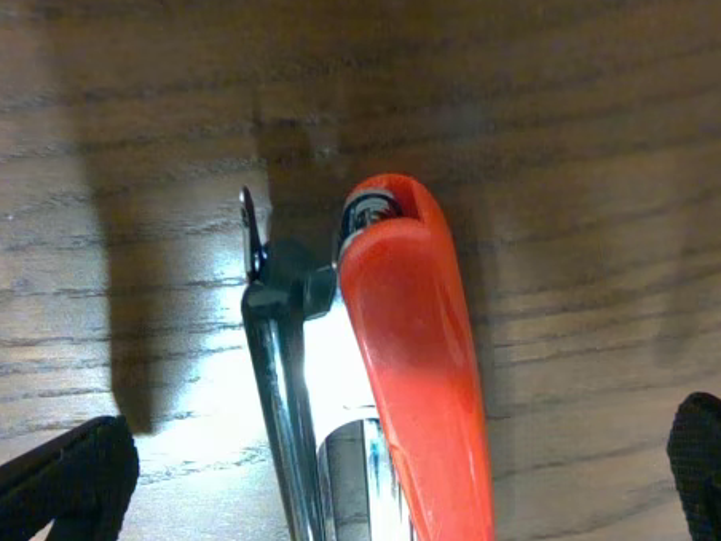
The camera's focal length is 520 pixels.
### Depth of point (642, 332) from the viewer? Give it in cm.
9.9 cm

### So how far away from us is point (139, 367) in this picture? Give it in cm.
10.0 cm

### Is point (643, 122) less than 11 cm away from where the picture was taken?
yes

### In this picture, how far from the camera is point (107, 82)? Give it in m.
0.076 m

